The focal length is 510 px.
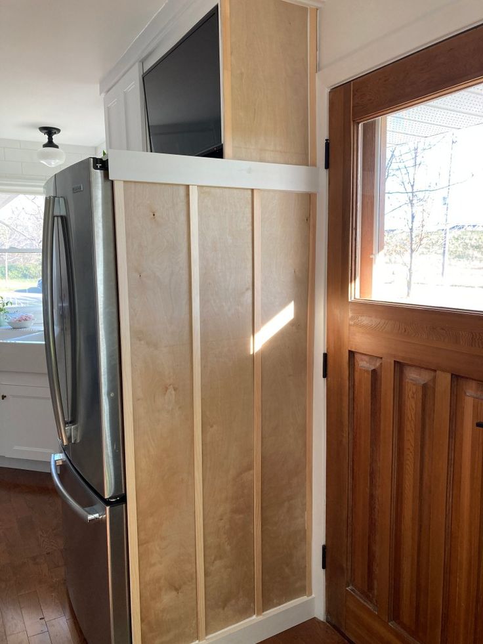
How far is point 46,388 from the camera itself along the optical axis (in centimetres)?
331

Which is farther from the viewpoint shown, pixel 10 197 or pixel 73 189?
pixel 10 197

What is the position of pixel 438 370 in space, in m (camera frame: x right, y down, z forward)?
(0.57, 0.14, 1.50)

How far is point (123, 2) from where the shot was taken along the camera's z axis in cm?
192

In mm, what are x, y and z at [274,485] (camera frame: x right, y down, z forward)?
(125, 616, 1941)

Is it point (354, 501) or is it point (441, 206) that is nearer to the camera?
point (441, 206)

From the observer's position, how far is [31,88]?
110 inches

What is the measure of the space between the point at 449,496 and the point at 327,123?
129 centimetres

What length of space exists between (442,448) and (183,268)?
96cm

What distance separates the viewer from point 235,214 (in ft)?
5.73

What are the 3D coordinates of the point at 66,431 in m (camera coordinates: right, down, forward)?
(-0.63, 0.40, 1.86)

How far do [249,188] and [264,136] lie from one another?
199mm

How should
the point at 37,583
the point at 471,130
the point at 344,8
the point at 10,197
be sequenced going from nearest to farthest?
the point at 471,130
the point at 344,8
the point at 37,583
the point at 10,197

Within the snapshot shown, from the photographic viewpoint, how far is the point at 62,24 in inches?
81.5

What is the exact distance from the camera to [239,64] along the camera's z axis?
1.71 m

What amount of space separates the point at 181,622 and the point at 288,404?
840 millimetres

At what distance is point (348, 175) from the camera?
1757mm

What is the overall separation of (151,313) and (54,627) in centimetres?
138

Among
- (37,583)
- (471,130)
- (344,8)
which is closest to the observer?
(471,130)

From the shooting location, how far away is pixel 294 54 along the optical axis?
70.7 inches

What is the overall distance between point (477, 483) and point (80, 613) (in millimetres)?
1567

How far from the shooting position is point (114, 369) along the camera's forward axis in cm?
159

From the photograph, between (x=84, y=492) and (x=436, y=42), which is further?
(x=84, y=492)
